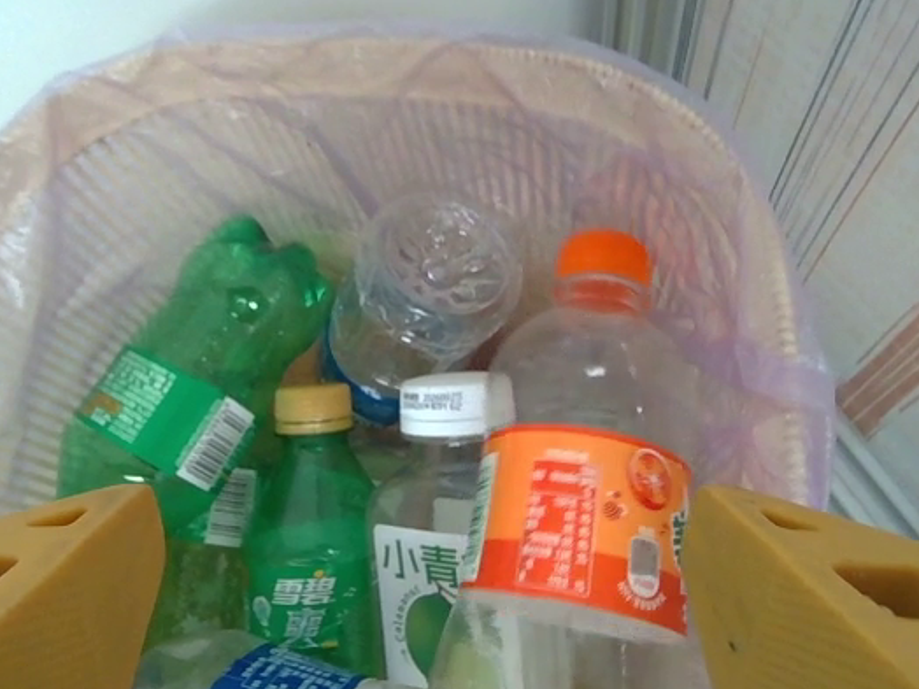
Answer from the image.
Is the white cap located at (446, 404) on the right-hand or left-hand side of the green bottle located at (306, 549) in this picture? right
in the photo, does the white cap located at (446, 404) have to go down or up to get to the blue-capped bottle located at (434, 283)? up
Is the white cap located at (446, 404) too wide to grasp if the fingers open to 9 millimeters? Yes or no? yes
